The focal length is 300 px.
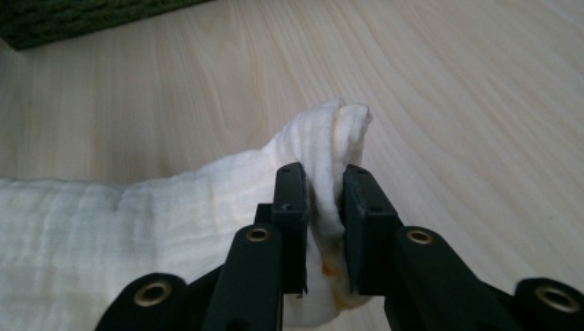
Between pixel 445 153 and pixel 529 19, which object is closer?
pixel 445 153

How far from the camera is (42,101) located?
244 millimetres

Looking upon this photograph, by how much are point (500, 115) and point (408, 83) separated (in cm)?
6.5

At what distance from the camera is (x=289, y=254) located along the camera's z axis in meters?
0.07

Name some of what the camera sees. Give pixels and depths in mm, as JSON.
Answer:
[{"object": "cloth", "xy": [138, 228], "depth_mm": 91}, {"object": "green woven rectangular basket", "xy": [83, 17], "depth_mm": 267}]

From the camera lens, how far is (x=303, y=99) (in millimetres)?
223

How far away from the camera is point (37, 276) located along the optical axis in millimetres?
84

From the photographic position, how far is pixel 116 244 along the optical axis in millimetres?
87

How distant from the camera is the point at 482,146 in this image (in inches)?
7.60

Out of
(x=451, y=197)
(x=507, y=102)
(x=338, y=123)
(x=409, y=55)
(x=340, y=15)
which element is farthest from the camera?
(x=340, y=15)

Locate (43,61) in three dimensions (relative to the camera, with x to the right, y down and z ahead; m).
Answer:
(-0.224, -0.094, 0.269)

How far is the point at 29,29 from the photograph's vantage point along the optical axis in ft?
0.87

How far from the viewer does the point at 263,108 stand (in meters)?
0.22

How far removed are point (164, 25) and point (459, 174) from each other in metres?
0.28

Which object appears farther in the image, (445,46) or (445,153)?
(445,46)

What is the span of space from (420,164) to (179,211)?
0.501 ft

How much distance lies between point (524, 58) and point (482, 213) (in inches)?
5.42

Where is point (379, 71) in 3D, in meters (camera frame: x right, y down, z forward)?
(0.068, -0.073, 0.231)
